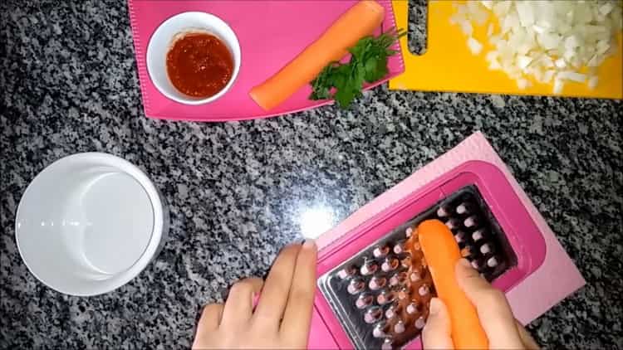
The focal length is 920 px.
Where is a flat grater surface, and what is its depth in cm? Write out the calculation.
Pixel: (404, 275)
Edge pixels: (340, 320), (493, 216)
Size in pixels = sqrt((493 - 340)^2 + (320 - 216)^2) = 185 px
True size ≈ 13.4 cm
Distance = focal length * true size / size in pixels = 920 * 13.4 / 185 = 66.6 cm
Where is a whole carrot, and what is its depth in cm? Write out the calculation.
Pixel: (449, 286)
Edge pixels: (428, 220), (473, 347)
Size in pixels = sqrt((473 - 428)^2 + (347 - 220)^2) = 135 px
True size ≈ 9.5 cm
Distance = focal length * true size / size in pixels = 920 * 9.5 / 135 = 64.7 cm
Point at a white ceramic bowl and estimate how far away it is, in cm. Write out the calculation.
Pixel: (90, 224)
Edge pixels: (18, 249), (159, 197)
Size in pixels = sqrt((159 - 18)^2 + (249 - 197)^2) = 150 px
True size ≈ 11.1 cm
Distance = focal length * true size / size in pixels = 920 * 11.1 / 150 = 68.1 cm
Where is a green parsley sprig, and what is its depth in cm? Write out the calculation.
Pixel: (356, 69)
Edge pixels: (310, 99), (405, 31)
Size in pixels = sqrt((405 - 310)^2 + (99 - 31)^2) = 117 px
True size ≈ 8.7 cm
Distance = focal length * true size / size in pixels = 920 * 8.7 / 117 = 68.4 cm
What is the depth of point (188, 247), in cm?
71.2
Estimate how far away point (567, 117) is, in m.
0.723
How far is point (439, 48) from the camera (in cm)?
71.7
